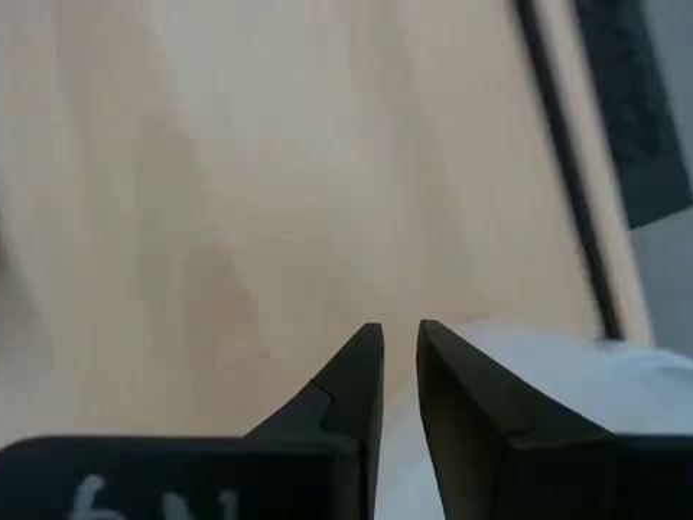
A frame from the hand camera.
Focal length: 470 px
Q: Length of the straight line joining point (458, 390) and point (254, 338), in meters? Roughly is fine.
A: I get 0.11 meters.
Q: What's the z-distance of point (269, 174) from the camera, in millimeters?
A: The depth is 169 millimeters.
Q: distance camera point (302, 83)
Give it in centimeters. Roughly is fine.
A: About 17 centimeters from the camera.
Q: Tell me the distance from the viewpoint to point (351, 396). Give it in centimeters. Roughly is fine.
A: Looks like 7 centimeters.
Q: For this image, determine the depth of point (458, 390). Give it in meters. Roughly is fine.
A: Somewhere near 0.08 meters.
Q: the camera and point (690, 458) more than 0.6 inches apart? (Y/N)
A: Y
